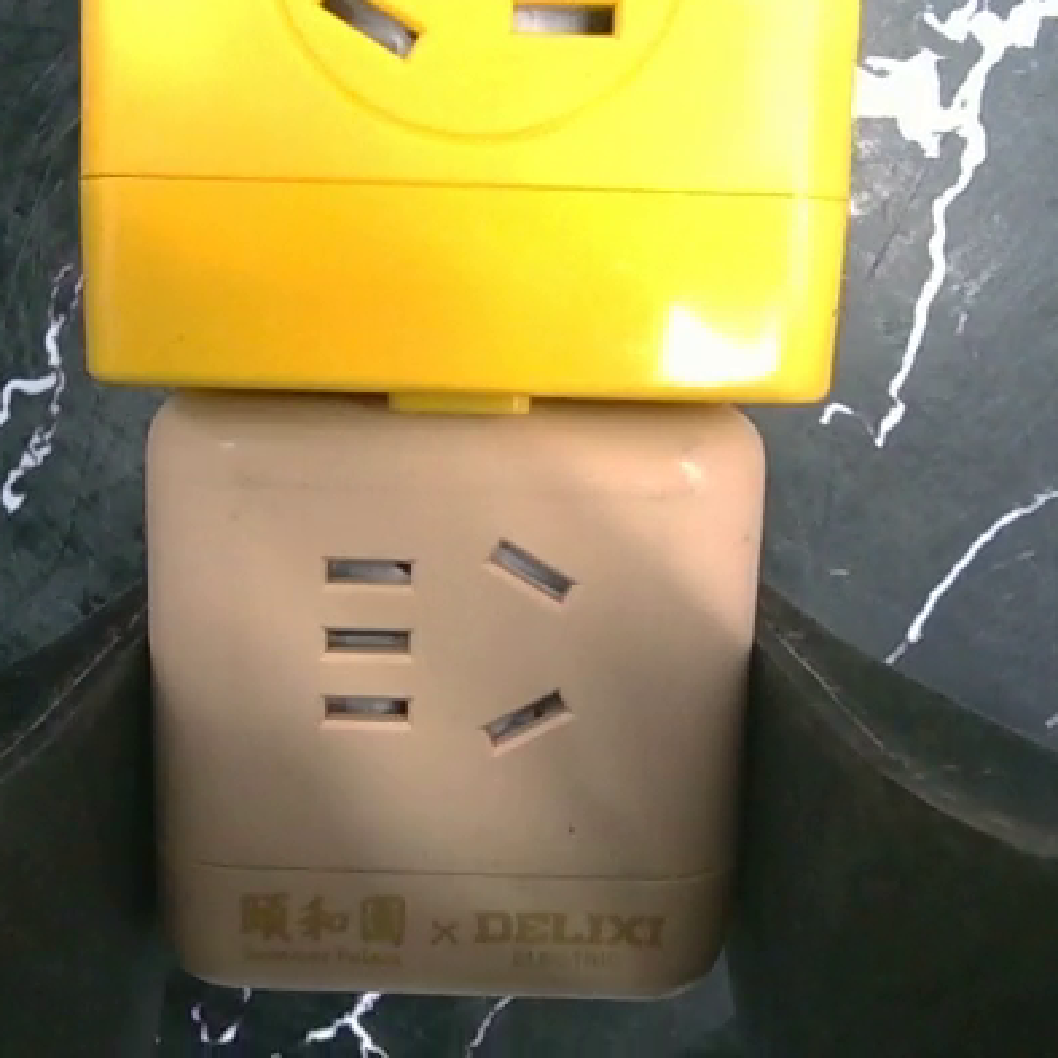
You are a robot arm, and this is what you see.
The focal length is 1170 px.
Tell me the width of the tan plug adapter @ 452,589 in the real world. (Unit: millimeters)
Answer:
53 mm.
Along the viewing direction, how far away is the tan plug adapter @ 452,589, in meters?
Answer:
0.100 m.
